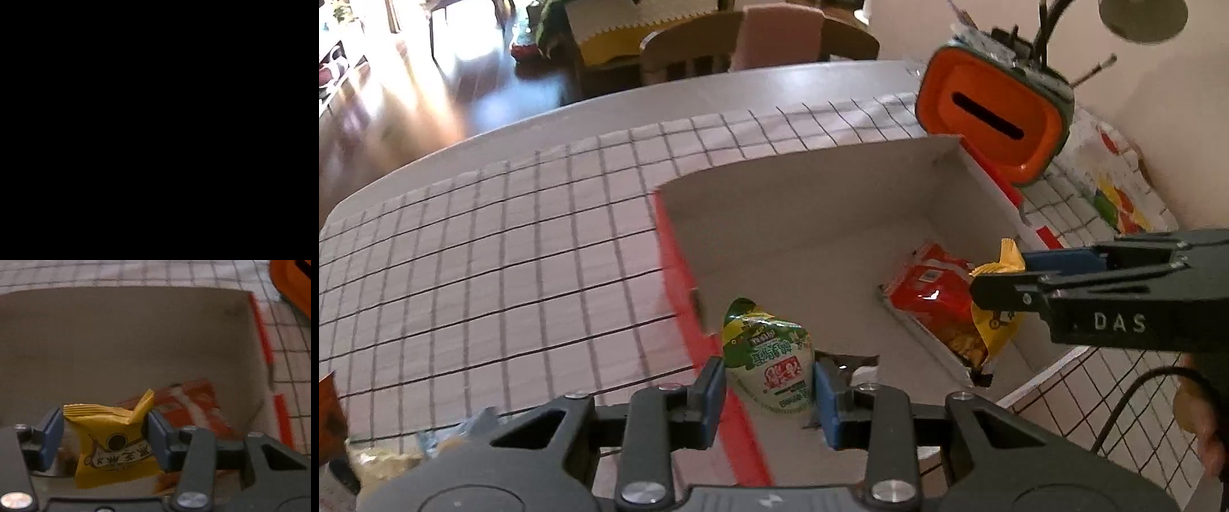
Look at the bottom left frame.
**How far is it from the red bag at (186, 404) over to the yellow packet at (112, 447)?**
139 millimetres

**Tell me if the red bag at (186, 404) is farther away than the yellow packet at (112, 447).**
yes

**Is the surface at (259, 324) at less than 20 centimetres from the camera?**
no

